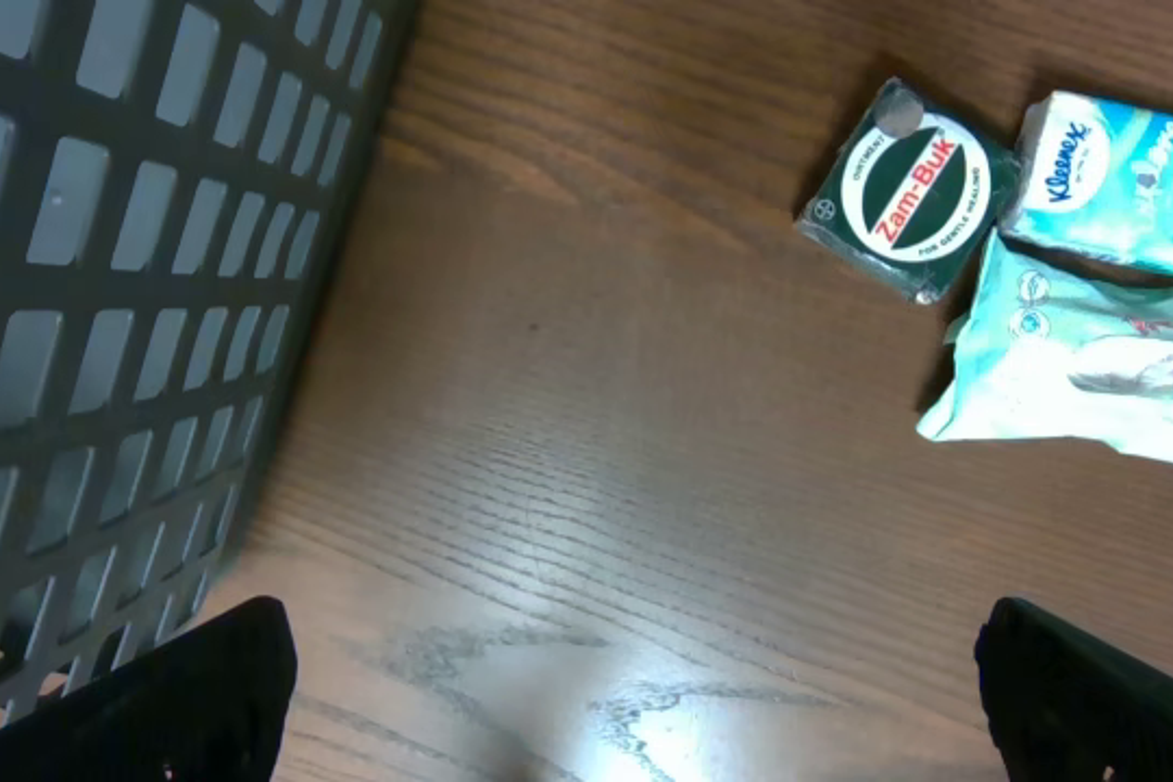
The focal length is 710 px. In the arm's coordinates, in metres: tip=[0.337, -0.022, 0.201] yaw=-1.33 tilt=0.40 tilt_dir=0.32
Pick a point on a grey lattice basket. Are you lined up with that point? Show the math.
Grey lattice basket: at (153, 122)
Where the gripper would land: (643, 441)
Offset right in the picture ≈ -0.107 m
Offset up in the picture ≈ 0.089 m
Picture right, in the arm's axes = (cos(yaw), sin(yaw)) = (cos(-1.33), sin(-1.33)) = (0.238, -0.971)
Picture up, in the arm's axes = (-sin(yaw), cos(yaw)) = (0.971, 0.238)
Move = offset right · picture right + offset up · picture up = -0.107 · (0.238, -0.971) + 0.089 · (0.971, 0.238) = (0.061, 0.125) m
Goal = tip + move = (0.337, -0.022) + (0.061, 0.125) = (0.398, 0.103) m
Length of the move = √(0.061² + 0.125²) = 0.139 m
Lined up (within 0.02 m)? 0.139 ≥ 0.02, so no
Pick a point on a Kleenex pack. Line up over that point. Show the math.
Kleenex pack: at (1132, 170)
Where the gripper would land: (643, 441)
Offset right in the picture ≈ 0.181 m
Offset up in the picture ≈ 0.107 m
Picture right, in the arm's axes = (cos(yaw), sin(yaw)) = (cos(-1.33), sin(-1.33)) = (0.238, -0.971)
Picture up, in the arm's axes = (-sin(yaw), cos(yaw)) = (0.971, 0.238)
Move = offset right · picture right + offset up · picture up = 0.181 · (0.238, -0.971) + 0.107 · (0.971, 0.238) = (0.147, -0.150) m
Goal = tip + move = (0.337, -0.022) + (0.147, -0.150) = (0.484, -0.172) m
Length of the move = √(0.147² + (-0.150)²) = 0.210 m
Lined up before moving (within 0.02 m)? 0.210 ≥ 0.02, so no
